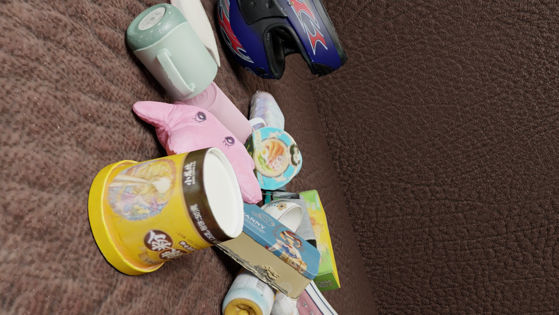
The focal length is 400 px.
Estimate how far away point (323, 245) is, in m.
0.959
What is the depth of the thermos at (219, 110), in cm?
70.2
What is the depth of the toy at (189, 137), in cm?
51.6
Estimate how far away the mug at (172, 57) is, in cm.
53.3
